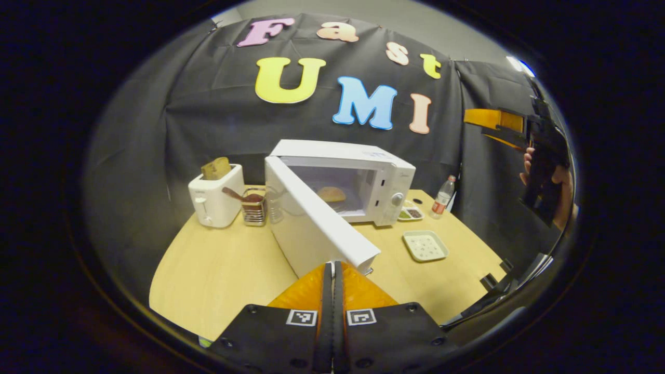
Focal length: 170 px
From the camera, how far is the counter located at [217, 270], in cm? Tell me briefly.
Maybe 30.4 centimeters.
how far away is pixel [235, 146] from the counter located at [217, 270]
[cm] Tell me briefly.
Somewhere around 61.3 centimeters.
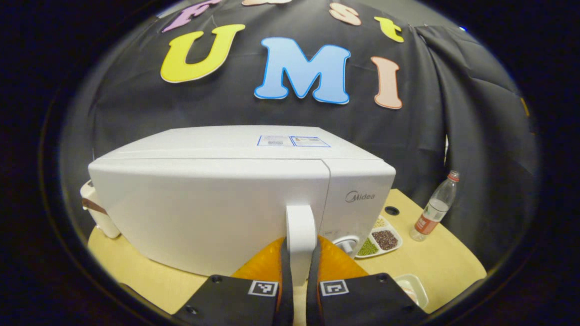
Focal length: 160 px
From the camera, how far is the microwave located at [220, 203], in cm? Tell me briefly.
Maybe 12.5 centimeters.
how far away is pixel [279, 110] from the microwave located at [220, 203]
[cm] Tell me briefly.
Somewhere around 45.7 centimeters.
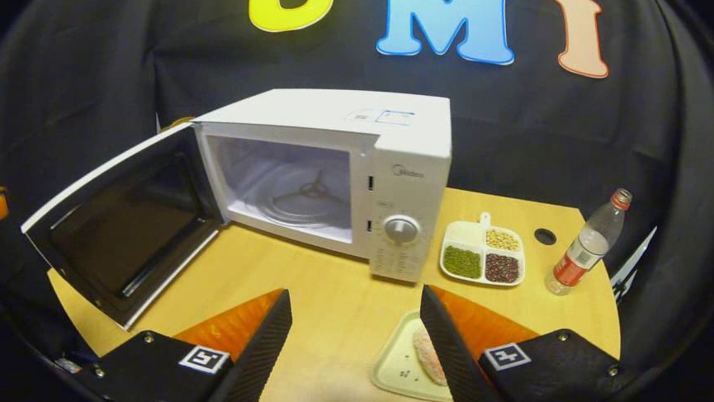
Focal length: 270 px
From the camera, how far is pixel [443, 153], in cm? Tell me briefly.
Maybe 25.8 centimeters.
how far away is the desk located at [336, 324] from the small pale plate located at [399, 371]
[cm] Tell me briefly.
Somewhere around 11.9 centimeters.
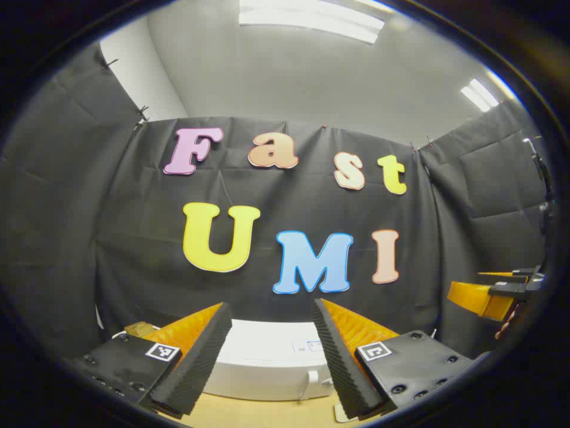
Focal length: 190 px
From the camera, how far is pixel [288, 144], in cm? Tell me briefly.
Maybe 98.4 centimeters.
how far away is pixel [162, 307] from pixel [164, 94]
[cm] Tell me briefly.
Somewhere around 259.4 centimeters.
